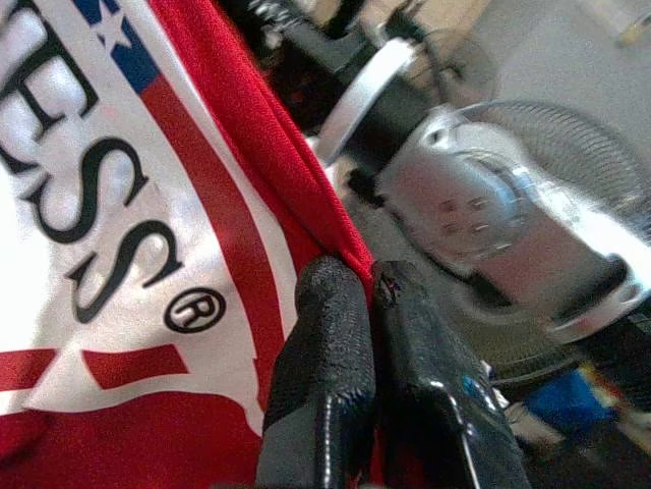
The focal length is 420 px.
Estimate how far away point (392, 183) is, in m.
0.196
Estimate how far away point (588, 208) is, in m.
0.181
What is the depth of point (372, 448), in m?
0.064
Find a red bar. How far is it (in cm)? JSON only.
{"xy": [114, 371], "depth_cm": 17.1}
